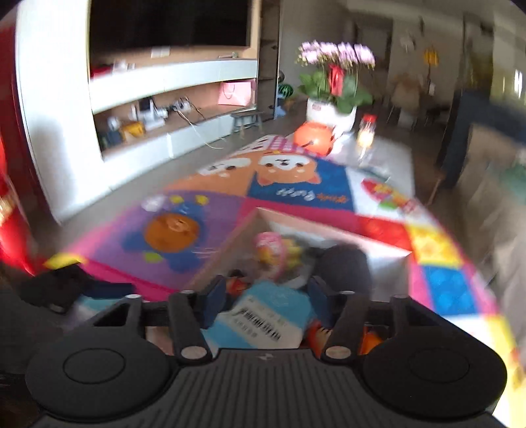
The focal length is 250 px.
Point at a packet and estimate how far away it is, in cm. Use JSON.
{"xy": [270, 316], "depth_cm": 19.7}
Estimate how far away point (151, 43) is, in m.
1.237
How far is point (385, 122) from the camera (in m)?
3.184
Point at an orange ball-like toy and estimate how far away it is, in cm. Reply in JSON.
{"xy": [315, 138], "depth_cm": 81.5}
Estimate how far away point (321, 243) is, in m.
0.283
